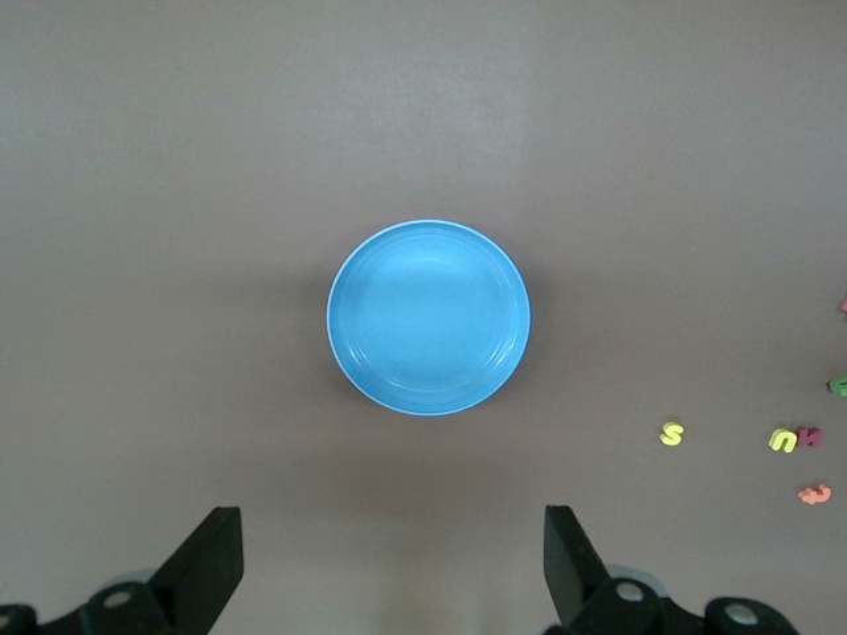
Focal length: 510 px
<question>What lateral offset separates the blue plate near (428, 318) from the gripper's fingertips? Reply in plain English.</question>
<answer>My estimate is 1.0 centimeters to the right.</answer>
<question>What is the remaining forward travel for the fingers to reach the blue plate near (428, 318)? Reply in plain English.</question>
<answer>About 35.7 centimeters, forward only.</answer>
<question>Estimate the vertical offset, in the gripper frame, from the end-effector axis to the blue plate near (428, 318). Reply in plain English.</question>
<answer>Nudge it 3.6 centimeters up.</answer>
